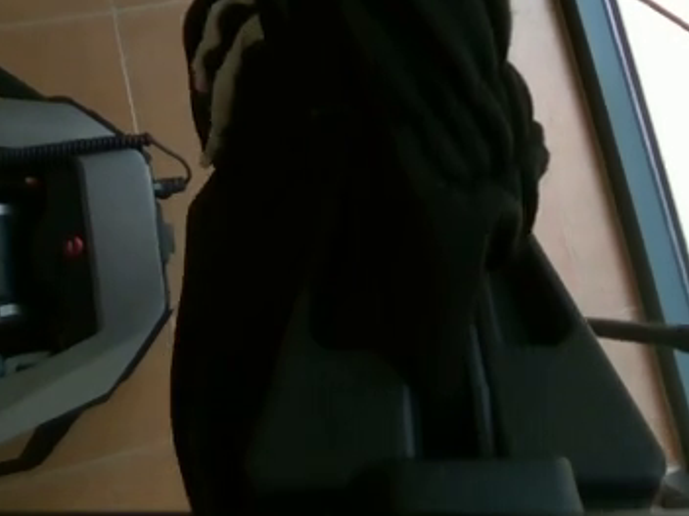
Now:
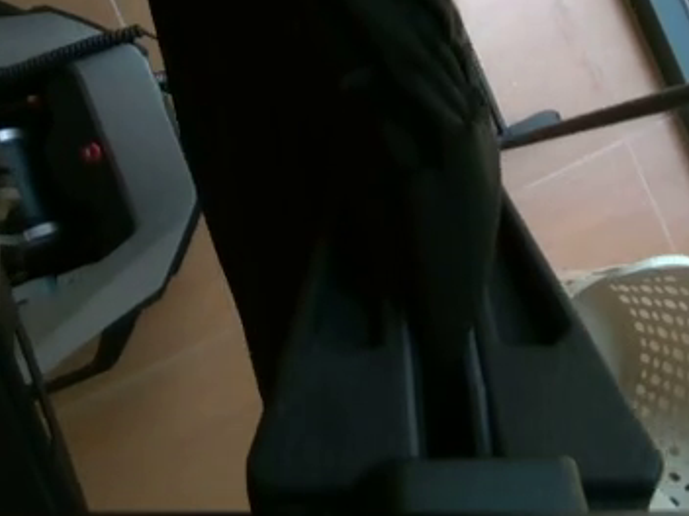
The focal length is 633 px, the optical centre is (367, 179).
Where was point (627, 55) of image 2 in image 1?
[601, 239]
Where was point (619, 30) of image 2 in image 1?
[598, 218]
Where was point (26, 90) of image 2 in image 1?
[26, 172]
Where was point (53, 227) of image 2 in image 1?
[17, 310]
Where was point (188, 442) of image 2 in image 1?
out of view
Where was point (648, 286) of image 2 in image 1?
hidden
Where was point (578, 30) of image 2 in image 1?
[560, 210]
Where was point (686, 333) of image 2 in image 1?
out of view
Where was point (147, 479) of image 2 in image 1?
out of view
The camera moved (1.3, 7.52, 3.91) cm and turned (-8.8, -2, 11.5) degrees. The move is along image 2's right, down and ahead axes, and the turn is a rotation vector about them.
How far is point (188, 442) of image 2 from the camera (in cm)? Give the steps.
Match in image 1: out of view, so can't triangulate
Depth by eye ≈ 114.9 cm
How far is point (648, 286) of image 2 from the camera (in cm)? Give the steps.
Match in image 1: hidden, so can't triangulate
Depth by eye ≈ 102.3 cm
